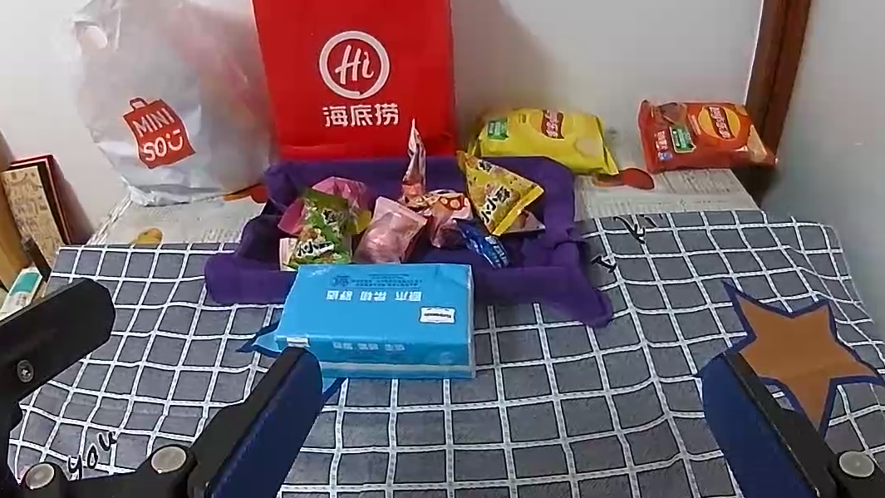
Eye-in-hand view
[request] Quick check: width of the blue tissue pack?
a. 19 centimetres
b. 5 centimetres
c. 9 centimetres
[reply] c.
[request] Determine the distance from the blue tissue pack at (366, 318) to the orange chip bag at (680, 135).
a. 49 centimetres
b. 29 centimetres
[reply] a.
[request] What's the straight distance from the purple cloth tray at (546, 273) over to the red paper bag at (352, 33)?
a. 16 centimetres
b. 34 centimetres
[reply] b.
